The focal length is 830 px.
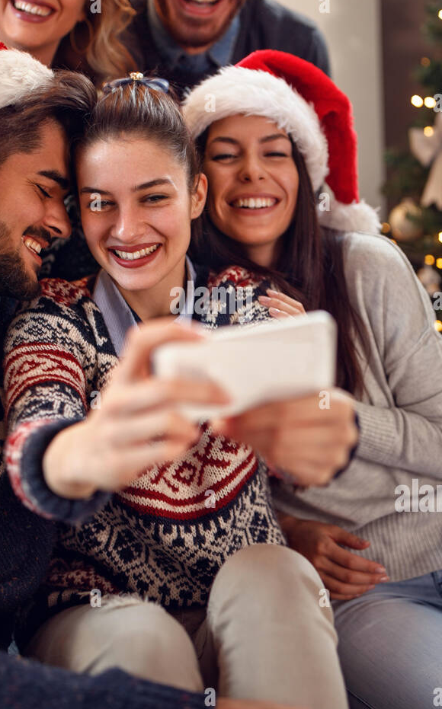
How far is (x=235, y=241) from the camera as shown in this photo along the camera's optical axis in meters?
1.60

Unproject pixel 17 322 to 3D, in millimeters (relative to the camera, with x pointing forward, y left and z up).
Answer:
(1248, 309, 49)

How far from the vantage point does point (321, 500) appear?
1546mm

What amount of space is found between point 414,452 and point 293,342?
86 centimetres

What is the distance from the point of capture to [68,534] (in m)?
1.25

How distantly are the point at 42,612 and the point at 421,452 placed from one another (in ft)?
2.33

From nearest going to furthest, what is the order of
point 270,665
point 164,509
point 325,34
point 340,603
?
point 270,665, point 164,509, point 340,603, point 325,34

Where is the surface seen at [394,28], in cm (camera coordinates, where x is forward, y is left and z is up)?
(368, -77, 146)

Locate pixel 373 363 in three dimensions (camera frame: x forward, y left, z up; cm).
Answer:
(157, -29, -2)

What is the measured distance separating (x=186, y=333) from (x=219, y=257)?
870 mm

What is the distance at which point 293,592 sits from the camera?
3.59 ft

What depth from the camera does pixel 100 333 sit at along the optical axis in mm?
1291

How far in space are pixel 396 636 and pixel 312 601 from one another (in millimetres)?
390

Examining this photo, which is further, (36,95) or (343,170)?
(343,170)

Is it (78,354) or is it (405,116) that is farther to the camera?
(405,116)

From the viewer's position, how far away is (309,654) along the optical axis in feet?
3.40

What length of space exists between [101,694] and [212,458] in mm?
426

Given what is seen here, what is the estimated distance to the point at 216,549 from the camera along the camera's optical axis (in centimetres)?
123

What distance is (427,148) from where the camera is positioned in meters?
2.90

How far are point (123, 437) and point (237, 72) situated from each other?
3.37 feet

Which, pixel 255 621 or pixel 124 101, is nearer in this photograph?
pixel 255 621

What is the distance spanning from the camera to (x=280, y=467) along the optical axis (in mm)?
840

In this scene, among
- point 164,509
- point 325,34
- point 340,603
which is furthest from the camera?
point 325,34
